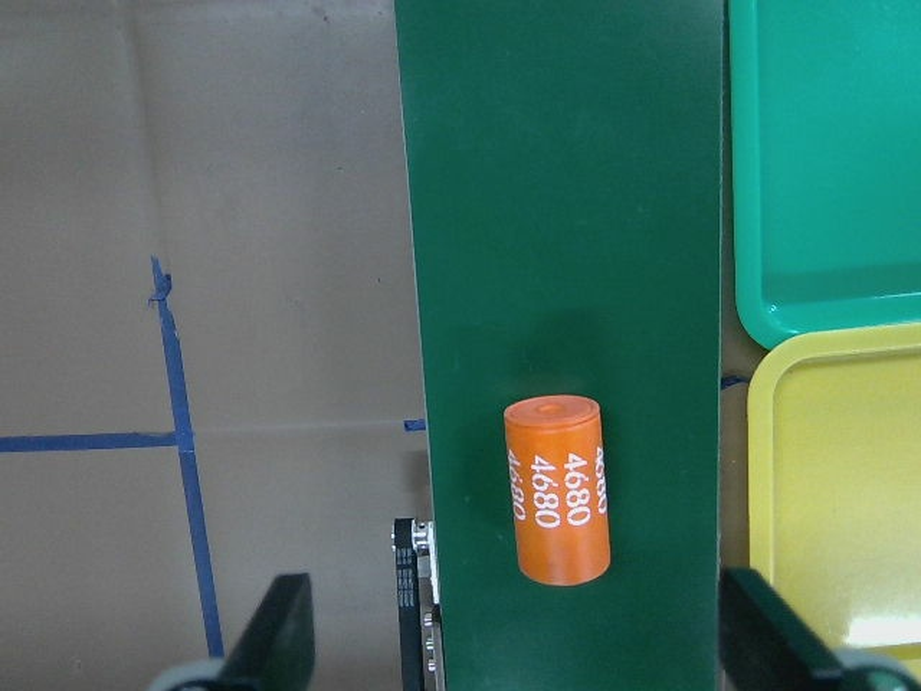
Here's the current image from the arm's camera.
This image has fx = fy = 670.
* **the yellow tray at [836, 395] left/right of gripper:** Right
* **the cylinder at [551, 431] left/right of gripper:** Right
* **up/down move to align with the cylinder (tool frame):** Up: 0.8 centimetres
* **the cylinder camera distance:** 29.7 centimetres
